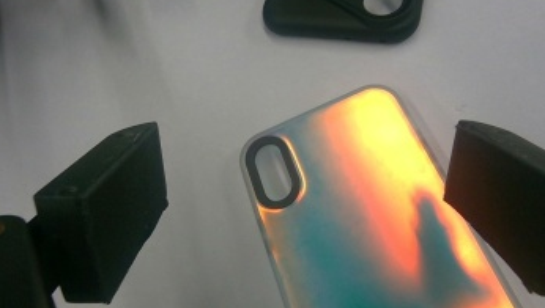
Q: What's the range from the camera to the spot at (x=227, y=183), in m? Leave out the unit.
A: 0.16
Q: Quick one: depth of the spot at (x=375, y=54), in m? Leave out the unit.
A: 0.16
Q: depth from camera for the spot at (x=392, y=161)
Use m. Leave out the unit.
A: 0.14
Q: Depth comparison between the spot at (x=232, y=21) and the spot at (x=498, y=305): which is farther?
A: spot at (x=232, y=21)
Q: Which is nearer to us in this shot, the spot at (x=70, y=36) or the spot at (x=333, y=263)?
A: spot at (x=333, y=263)
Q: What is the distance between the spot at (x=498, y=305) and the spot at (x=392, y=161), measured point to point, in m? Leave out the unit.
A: 0.06
